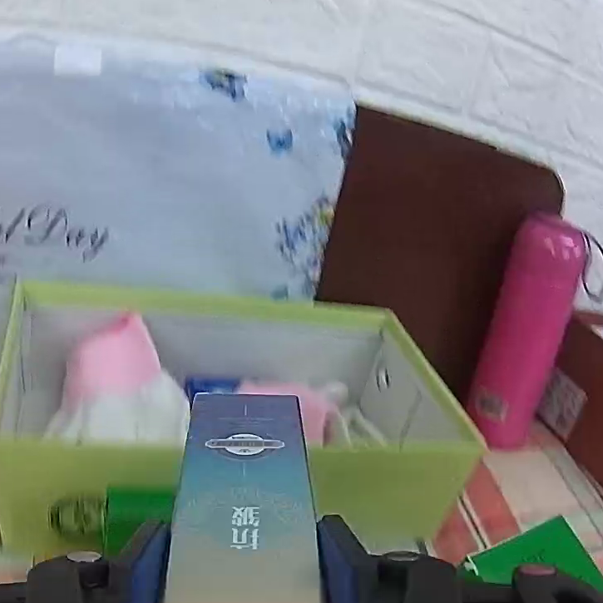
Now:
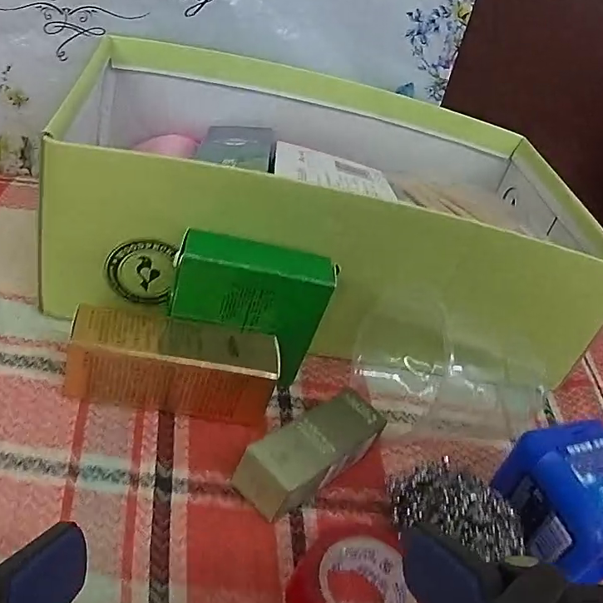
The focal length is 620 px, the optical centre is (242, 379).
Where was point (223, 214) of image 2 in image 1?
[134, 475]
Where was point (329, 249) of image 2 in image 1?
hidden
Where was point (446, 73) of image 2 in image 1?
[315, 272]
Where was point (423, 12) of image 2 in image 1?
[290, 222]
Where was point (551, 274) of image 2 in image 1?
[408, 467]
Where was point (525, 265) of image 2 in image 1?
[383, 467]
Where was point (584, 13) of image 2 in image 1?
[437, 189]
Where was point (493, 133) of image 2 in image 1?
[363, 318]
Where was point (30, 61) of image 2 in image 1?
out of view
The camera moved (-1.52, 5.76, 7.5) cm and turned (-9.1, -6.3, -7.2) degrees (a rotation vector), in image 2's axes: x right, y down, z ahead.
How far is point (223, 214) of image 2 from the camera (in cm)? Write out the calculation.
Same point in image 1: (134, 475)
Lens distortion: small
Corrected for the turn = (134, 475) rotated by (9.1, 6.3, 7.2) degrees = (199, 366)
Parallax in y = 366 - 214 = 152 px
Pixels from centre = 366 - 379 = -13 px
Depth = (focal length * move down - pixels from centre * move ahead) / parallax = (620 * 5.76 - (-13) * 7.5) / 152 = (3571.2 - (-97.5)) / 152 = 3668.7 / 152 = 24.1 cm
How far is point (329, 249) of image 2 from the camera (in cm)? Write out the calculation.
Same point in image 1: hidden, so can't triangulate
Depth ≈ 24.4 cm
